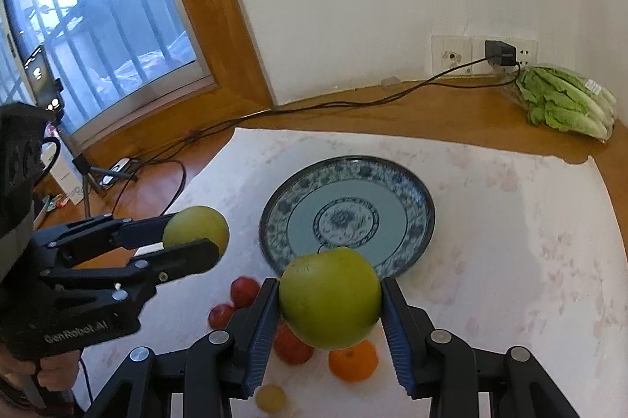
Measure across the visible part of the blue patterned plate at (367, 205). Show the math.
Actual span ~ 17.7 cm
Opposite edges: (263, 213), (434, 219)
Apparent span = sqrt((434 - 263)**2 + (219 - 213)**2) = 171 px
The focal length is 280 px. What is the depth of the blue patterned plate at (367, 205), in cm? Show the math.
Distance = focal length * actual span / apparent span = 280 * 17.7 / 171 = 29.0 cm
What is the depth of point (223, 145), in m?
0.470
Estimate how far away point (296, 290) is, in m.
0.105
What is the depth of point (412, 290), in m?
0.225
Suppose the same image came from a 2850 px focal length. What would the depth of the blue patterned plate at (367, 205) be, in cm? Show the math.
Distance = focal length * actual span / apparent span = 2850 * 17.7 / 171 = 295.0 cm
